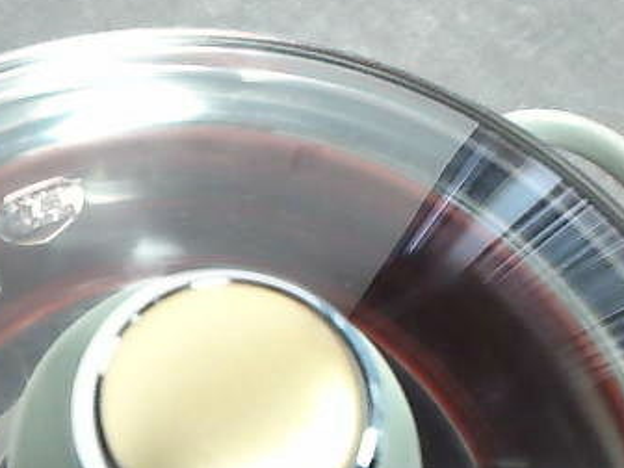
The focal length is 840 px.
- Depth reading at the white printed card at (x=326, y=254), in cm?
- I'd need a view that shows the white printed card, and this one doesn't.
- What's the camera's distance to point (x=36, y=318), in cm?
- Point (x=36, y=318) lies at roughly 21.9 centimeters from the camera.
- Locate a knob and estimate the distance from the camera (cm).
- (x=231, y=463), 11.9 centimeters
